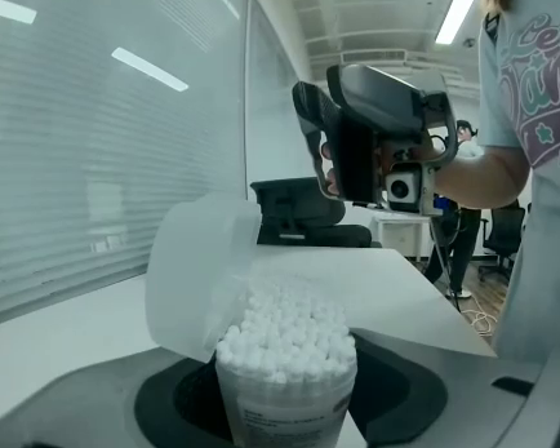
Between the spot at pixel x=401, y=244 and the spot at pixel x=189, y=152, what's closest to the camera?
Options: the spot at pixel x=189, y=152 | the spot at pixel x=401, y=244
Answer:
the spot at pixel x=189, y=152
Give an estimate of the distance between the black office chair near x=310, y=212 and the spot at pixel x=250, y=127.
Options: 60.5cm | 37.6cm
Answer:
60.5cm
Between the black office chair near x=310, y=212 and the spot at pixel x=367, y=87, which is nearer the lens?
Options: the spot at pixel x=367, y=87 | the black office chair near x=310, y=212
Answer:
the spot at pixel x=367, y=87
